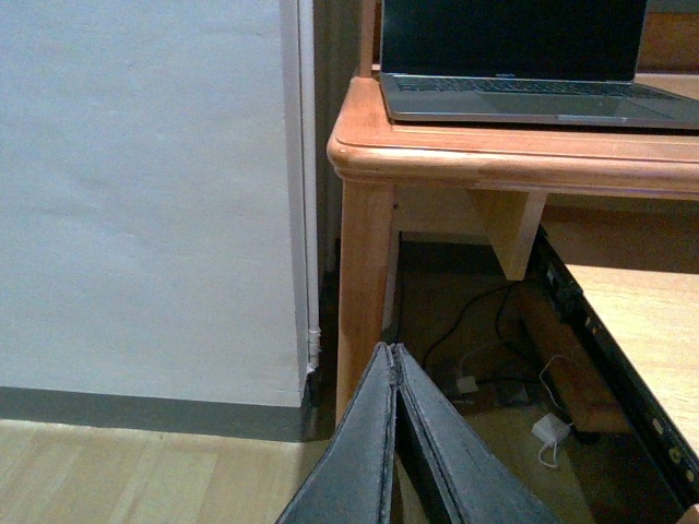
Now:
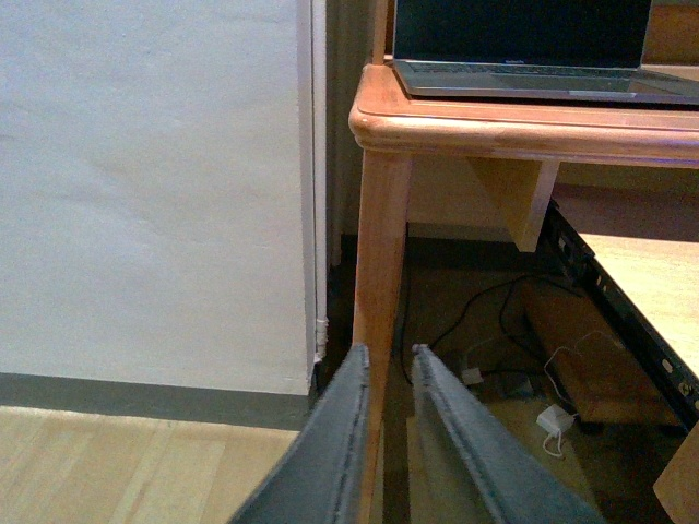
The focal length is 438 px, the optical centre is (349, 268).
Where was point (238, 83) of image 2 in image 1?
[223, 96]
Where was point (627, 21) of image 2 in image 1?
[621, 32]
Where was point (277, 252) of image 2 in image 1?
[267, 266]
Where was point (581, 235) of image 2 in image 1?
[570, 268]
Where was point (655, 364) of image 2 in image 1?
[645, 420]
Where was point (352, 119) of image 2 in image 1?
[330, 149]
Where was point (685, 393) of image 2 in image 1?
[676, 460]
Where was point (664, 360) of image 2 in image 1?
[654, 420]
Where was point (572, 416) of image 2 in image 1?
[568, 425]
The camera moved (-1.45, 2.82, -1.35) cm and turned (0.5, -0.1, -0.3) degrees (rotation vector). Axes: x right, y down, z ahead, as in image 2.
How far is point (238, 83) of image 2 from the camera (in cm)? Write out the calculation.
Same point in image 1: (223, 96)
Lens distortion: small
Without the rotation = (223, 96) rotated by (-0.5, 0.1, 0.3) degrees = (225, 100)
Parallax in y = 100 - 83 = 17 px
Pixels from centre = 100 - 268 = -168 px
Depth = (focal length * move down - pixels from centre * move ahead) / parallax = (438 * 2.82 - (-168) * (-1.35)) / 17 = (1235.16 - 226.8) / 17 = 1008.36 / 17 = 59.3 cm
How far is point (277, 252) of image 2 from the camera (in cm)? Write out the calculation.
Same point in image 1: (267, 266)
Lens distortion: small
Without the rotation = (267, 266) rotated by (-0.5, 0.1, 0.3) degrees = (268, 269)
Parallax in y = 269 - 252 = 17 px
Pixels from centre = 269 - 268 = 1 px
Depth = (focal length * move down - pixels from centre * move ahead) / parallax = (438 * 2.82 - 1 * (-1.35)) / 17 = (1235.16 - (-1.35)) / 17 = 1236.51 / 17 = 72.7 cm
